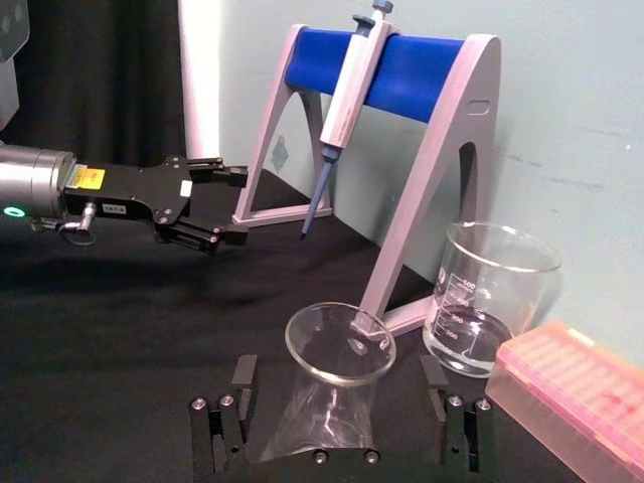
The surface at <38, 18> closer than 50cm to the lens? Answer yes or no.
No.
The surface at <93, 138> is how far from the surface at <113, 446>? Report lengths in cm.
84.0cm.
Check whether the distance from the camera to the surface at <29, 421> exceeds 20cm. Answer yes or no.
Yes.
how far away is the surface at <29, 330> from the camera in this shot
Report lengths in cm.
34.9cm.
distance from camera to the surface at <113, 446>? Report lengths in cm.
26.3cm.
Let me check the distance from the surface at <29, 330> to the surface at <222, 142>. Report lengths in cm.
78.1cm.
Taking depth into account, what's the distance between the surface at <38, 18> and the surface at <29, 421>? Report lengths in cm.
85.4cm.
